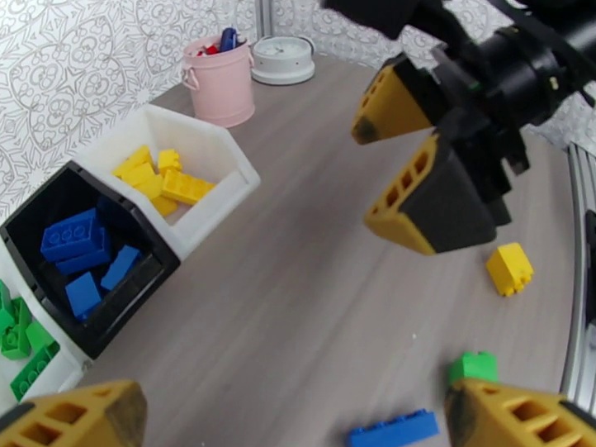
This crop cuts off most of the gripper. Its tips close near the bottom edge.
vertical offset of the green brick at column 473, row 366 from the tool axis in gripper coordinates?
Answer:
The up/down move of the end effector in its own frame that lines it up with the green brick at column 473, row 366 is 10.7 centimeters down.
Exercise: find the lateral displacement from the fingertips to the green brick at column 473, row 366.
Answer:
14.1 centimeters to the right, more or less.
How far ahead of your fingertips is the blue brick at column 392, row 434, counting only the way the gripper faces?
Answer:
5.8 centimeters more.
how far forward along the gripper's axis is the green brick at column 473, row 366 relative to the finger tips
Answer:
About 9.5 centimeters along the axis.
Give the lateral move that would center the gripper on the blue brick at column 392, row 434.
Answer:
Roughly 6.9 centimeters to the right for the blue brick at column 392, row 434.
